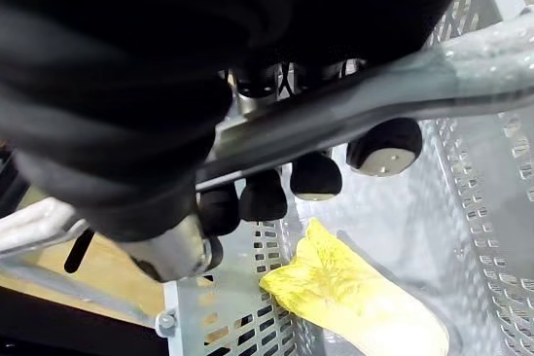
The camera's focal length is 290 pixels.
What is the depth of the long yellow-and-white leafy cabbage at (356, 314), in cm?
28.2
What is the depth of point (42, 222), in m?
0.11
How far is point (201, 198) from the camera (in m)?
0.12
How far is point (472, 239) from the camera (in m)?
0.29
